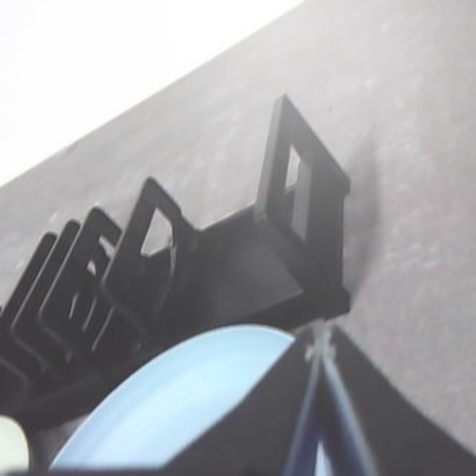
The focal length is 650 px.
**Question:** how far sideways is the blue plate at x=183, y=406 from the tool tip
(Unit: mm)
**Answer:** 74 left

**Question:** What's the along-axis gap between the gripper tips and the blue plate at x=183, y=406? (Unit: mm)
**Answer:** 173

